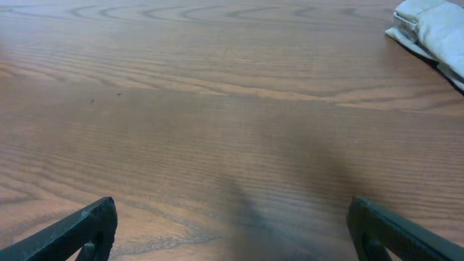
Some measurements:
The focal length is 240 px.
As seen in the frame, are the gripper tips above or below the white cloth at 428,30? below
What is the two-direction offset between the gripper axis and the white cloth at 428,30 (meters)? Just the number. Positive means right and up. +0.268, +0.063
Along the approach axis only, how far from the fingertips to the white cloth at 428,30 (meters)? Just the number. 0.275
